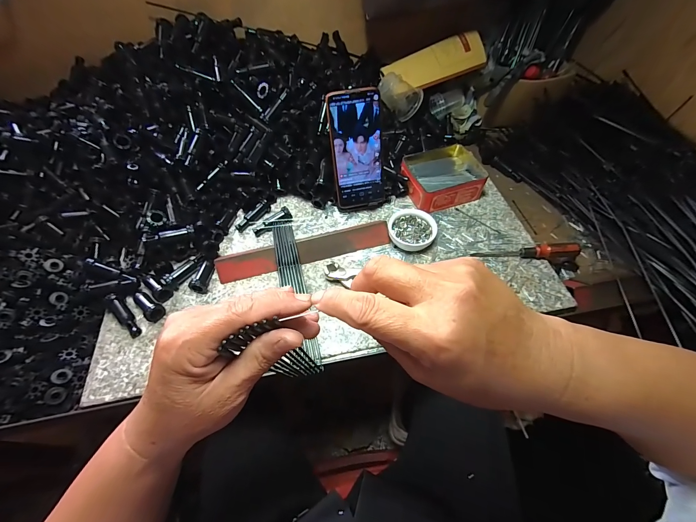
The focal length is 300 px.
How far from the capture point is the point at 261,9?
1.858ft

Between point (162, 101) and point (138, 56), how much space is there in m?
0.090

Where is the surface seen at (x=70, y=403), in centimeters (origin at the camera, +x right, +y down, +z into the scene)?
(-33.0, 16.9, 36.0)

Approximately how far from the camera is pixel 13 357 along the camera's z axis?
0.370 m

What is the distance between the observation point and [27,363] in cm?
36.9

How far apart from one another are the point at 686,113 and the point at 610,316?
1.340ft

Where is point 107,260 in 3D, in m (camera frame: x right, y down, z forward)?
(-0.356, 0.000, 0.448)

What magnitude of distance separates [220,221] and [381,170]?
0.888ft

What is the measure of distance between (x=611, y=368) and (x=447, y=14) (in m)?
0.734

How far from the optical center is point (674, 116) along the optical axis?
0.535 metres

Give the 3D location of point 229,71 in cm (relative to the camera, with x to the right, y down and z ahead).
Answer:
(-20.5, -32.6, 52.0)

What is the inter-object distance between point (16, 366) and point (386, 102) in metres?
0.676

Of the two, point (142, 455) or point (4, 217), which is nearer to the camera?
point (142, 455)

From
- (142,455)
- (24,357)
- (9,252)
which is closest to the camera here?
(142,455)

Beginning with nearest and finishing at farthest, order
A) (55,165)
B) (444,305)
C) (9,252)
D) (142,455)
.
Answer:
(444,305) < (142,455) < (9,252) < (55,165)

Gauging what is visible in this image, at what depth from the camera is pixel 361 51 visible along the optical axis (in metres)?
0.649

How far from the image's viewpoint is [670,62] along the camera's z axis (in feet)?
1.745

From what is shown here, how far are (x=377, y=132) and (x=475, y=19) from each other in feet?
1.294

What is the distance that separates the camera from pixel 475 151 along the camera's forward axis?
2.150ft

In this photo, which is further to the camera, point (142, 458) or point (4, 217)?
point (4, 217)

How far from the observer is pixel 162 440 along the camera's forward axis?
176 mm

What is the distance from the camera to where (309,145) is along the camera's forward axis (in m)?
0.526
